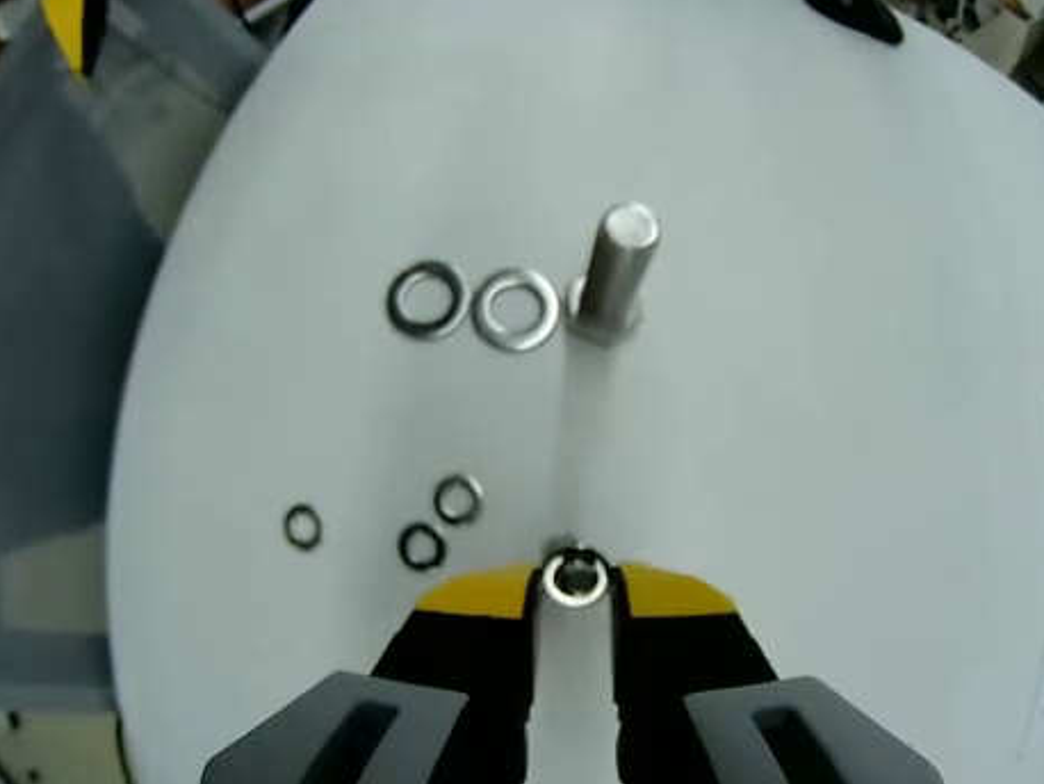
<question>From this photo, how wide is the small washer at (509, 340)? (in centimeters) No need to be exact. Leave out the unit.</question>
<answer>4</answer>
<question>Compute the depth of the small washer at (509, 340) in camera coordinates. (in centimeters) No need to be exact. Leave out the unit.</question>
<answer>19</answer>
